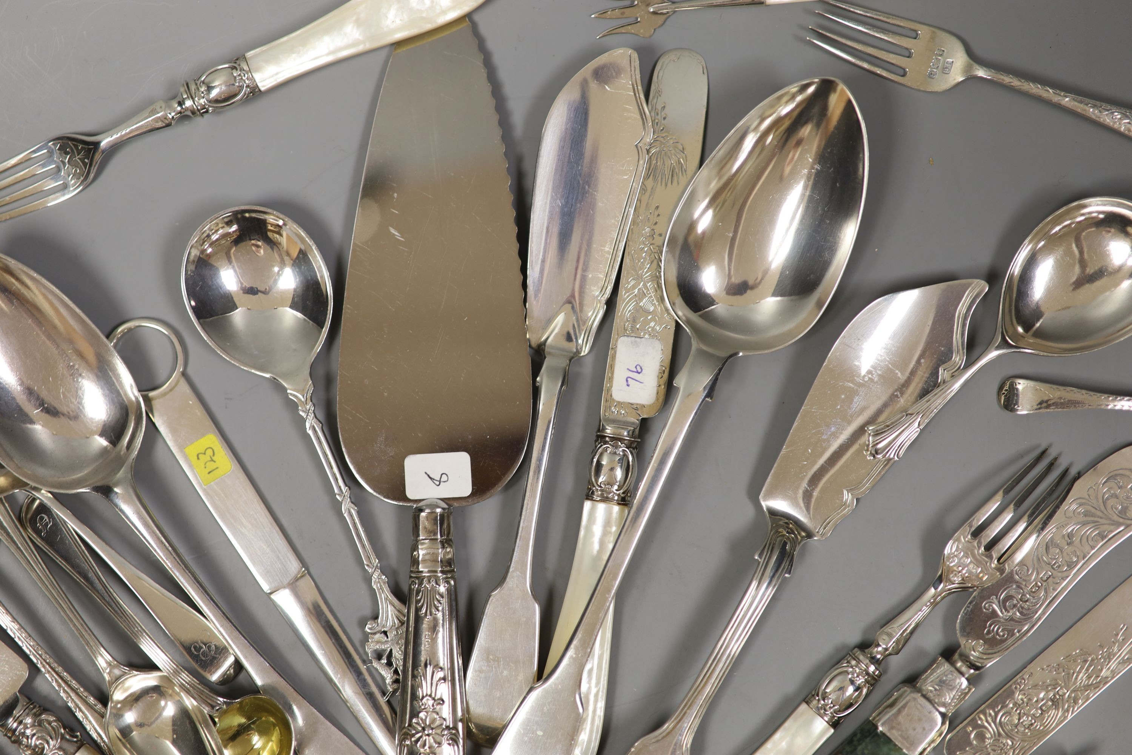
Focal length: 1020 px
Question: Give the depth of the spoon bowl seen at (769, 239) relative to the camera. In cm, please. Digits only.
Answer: 26.6

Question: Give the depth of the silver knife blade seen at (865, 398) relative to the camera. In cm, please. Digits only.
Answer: 26.0

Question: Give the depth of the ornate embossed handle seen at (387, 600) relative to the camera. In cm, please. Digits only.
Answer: 26.6

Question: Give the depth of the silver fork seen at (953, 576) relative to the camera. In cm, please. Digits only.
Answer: 25.5

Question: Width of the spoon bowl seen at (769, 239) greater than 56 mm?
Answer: no

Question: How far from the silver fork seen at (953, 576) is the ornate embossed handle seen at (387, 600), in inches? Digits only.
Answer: 5.7

